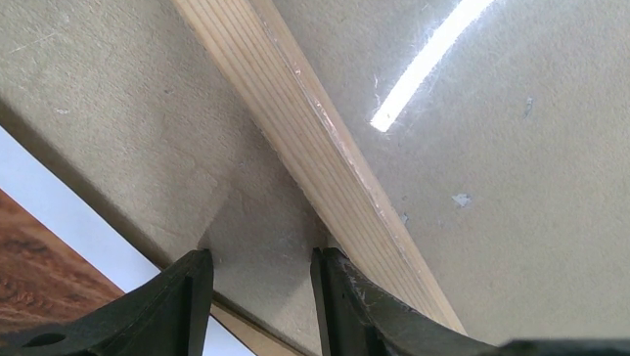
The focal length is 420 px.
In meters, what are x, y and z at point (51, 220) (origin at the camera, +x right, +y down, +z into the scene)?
(-0.086, 0.014, 0.130)

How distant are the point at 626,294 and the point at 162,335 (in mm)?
188

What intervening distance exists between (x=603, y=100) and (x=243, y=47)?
117mm

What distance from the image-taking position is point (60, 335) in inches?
2.74

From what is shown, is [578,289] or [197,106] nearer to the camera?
[197,106]

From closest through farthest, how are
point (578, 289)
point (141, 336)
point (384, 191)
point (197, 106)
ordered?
point (141, 336), point (197, 106), point (384, 191), point (578, 289)

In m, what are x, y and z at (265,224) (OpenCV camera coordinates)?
(-0.017, 0.016, 0.145)

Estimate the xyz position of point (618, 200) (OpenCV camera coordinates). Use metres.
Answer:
(0.111, 0.009, 0.160)

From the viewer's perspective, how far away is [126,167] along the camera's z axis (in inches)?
5.11

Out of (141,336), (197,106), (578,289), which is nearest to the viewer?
(141,336)

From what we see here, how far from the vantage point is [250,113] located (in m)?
0.117

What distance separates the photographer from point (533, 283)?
0.172 meters

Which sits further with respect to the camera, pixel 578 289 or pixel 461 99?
pixel 578 289

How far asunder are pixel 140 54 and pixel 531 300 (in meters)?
0.173

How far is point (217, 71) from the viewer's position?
0.399 ft

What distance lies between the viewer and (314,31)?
4.76 inches

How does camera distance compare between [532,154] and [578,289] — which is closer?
[532,154]

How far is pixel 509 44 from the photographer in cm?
13.0

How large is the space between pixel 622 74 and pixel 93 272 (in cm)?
18.6

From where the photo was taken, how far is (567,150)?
0.148 m

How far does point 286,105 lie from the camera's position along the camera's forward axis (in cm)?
11.6

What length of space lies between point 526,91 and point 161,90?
113 millimetres

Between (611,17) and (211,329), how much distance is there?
0.168 m
